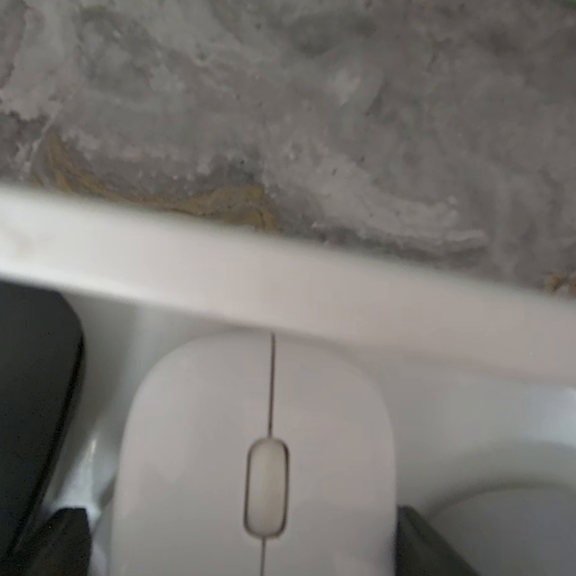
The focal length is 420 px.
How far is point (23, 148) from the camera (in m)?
0.096
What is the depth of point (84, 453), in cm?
10.3
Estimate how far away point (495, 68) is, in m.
0.091
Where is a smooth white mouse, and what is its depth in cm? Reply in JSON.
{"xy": [252, 569], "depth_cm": 7.4}
